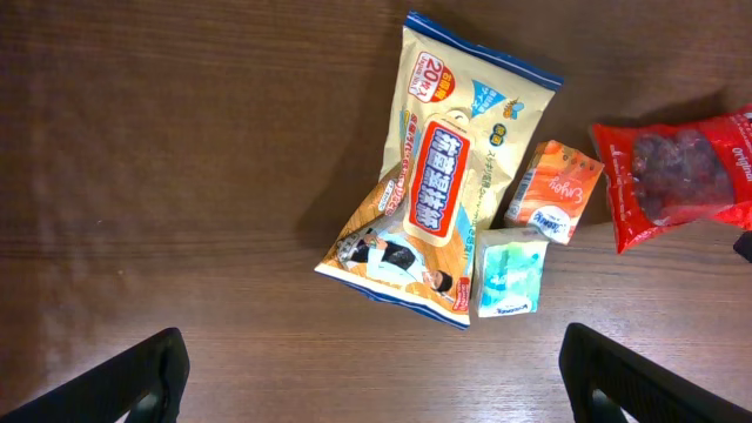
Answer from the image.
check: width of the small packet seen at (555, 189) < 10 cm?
Yes.

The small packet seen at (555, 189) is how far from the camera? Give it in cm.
Around 31.4 cm.

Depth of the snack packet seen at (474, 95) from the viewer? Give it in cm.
Around 30.1 cm.

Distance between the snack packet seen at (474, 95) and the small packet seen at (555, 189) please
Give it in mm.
Around 103 mm.

